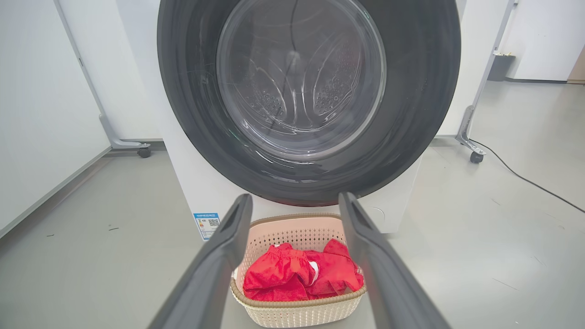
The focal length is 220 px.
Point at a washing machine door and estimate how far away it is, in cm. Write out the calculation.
Position in the image: (411, 91)
Edge pixels: (169, 103), (450, 103)
Size in the image = 450 − 169 = 281 px
Physical size ≈ 46.8 cm
Depth = focal length × physical size ÷ size in the image = 220 × 46.8 ÷ 281 = 36.6 cm
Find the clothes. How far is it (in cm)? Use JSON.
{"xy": [301, 279], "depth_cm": 46.3}
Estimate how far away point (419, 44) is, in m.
0.307
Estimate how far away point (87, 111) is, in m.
1.012
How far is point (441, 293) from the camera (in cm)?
58.6
